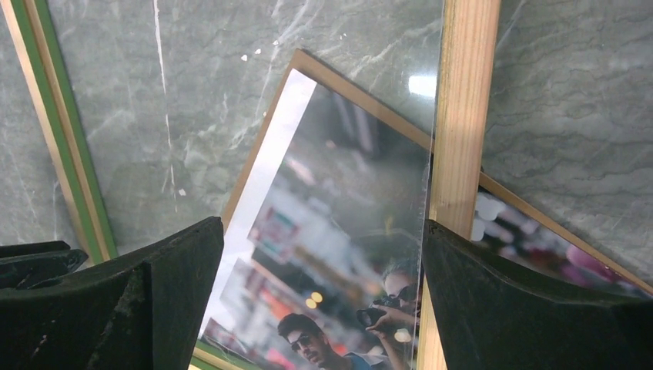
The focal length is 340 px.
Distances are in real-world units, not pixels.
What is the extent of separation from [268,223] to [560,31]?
0.636ft

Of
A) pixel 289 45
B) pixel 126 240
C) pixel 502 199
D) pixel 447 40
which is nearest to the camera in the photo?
pixel 447 40

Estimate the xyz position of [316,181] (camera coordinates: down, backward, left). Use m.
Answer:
(-0.001, -0.209, 0.010)

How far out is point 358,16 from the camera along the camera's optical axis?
6.76 inches

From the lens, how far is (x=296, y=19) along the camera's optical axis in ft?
0.604

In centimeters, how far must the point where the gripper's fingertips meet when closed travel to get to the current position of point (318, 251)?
8.1

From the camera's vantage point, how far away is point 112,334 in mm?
76

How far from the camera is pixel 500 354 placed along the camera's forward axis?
7.7 centimetres

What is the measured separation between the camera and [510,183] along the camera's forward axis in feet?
0.556

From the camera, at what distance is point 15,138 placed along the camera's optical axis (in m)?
0.330

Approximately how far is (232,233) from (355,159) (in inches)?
4.59

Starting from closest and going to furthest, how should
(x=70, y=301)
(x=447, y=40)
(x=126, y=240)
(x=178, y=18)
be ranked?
(x=70, y=301) < (x=447, y=40) < (x=178, y=18) < (x=126, y=240)

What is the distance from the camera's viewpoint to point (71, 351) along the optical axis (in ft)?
0.212

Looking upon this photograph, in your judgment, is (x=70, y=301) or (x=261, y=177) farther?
(x=261, y=177)

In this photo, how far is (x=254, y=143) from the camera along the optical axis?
8.71 inches

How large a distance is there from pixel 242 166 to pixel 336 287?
10.6cm

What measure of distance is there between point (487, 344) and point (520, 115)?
0.381ft

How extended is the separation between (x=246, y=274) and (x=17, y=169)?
29.1 centimetres

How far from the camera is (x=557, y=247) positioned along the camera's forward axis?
6.61 inches

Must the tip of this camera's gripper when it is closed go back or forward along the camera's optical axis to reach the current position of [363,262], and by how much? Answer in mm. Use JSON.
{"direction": "forward", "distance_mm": 65}

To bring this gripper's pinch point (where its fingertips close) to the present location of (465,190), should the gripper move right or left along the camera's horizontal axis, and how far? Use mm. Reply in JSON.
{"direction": "right", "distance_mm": 64}

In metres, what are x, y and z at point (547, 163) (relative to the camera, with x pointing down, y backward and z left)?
(-0.010, -0.160, -0.104)

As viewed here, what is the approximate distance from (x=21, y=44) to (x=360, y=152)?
0.273 meters

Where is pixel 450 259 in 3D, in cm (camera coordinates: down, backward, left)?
(2.5, -10.9, -3.8)

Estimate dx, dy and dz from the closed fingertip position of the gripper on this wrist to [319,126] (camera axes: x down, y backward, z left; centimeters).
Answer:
(-5.2, -4.8, 0.2)

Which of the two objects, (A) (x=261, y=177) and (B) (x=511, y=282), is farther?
(A) (x=261, y=177)

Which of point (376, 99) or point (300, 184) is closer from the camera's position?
point (376, 99)
